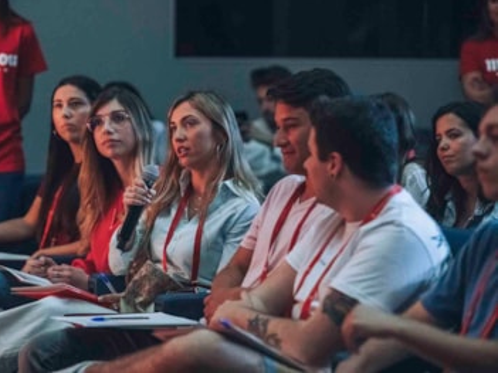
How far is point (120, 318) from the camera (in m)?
5.20
